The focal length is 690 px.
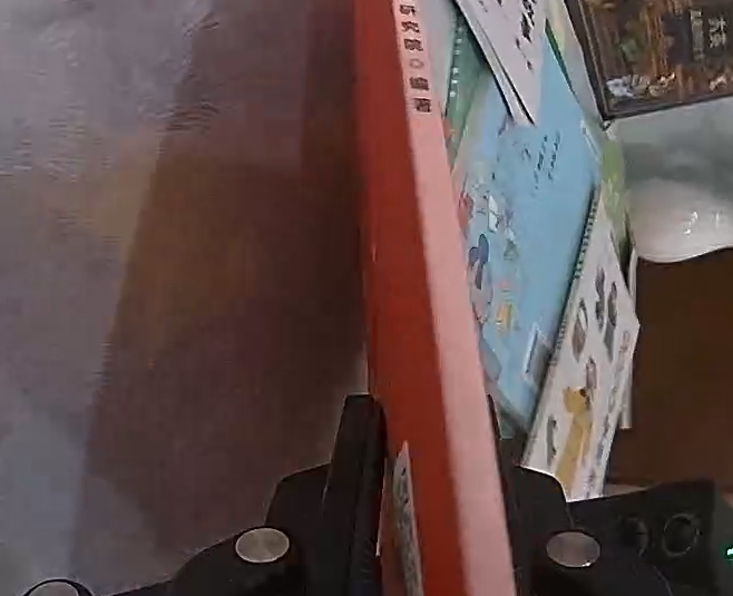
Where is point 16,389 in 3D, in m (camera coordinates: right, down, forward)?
(-0.068, 0.019, 0.119)

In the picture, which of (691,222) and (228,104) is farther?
(691,222)

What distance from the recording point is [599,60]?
55.8cm

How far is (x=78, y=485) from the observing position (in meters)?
0.13

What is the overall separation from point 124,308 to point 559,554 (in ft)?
0.35

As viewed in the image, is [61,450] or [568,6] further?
[568,6]

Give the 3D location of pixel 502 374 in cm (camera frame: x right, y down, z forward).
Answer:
(6.8, 3.9, 33.6)

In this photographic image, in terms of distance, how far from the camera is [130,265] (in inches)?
5.68

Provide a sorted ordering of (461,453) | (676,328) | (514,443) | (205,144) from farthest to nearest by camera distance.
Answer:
(676,328), (514,443), (205,144), (461,453)

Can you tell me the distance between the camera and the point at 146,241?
14.7cm

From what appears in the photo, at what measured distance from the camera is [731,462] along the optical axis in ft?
2.34

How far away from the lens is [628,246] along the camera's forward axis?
0.57 m

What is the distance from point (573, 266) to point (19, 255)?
1.155 ft

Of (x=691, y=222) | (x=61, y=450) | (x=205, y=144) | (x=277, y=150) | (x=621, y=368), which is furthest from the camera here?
(x=691, y=222)

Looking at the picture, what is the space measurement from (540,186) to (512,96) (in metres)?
0.07

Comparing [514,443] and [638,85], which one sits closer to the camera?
[514,443]

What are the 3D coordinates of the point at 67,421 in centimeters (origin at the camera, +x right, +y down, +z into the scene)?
(-6.2, 2.6, 13.0)

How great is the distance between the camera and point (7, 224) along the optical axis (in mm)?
115

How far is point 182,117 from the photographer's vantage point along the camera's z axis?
0.15 m

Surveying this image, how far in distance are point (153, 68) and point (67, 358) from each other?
0.07 m

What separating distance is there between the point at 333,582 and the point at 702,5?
569 mm

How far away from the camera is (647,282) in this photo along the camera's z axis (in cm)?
83.9

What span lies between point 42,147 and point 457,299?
0.09m
